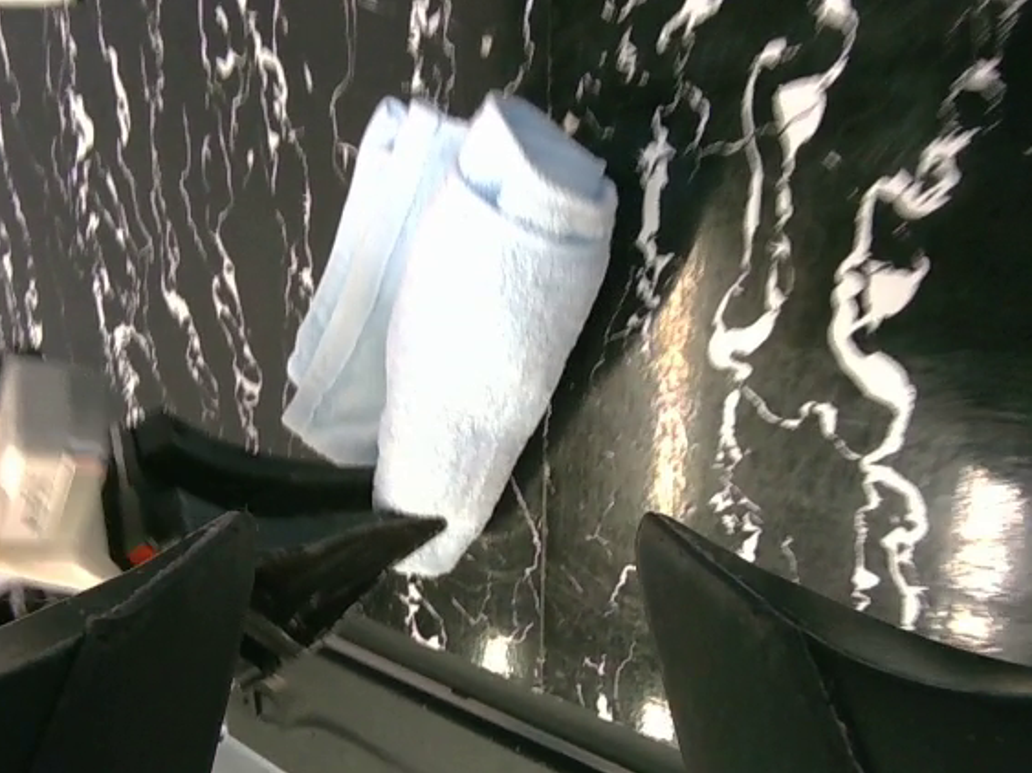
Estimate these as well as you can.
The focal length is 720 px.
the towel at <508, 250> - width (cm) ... 6
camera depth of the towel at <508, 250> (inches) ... 9
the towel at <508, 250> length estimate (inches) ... 6
